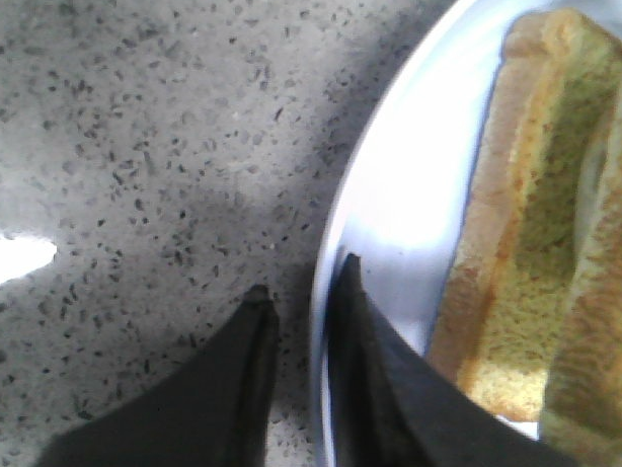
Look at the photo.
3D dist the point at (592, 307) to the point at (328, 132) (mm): 80
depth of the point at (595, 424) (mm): 105
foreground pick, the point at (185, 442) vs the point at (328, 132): point at (185, 442)
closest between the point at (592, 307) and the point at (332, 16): point at (592, 307)
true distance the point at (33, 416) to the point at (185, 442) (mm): 85
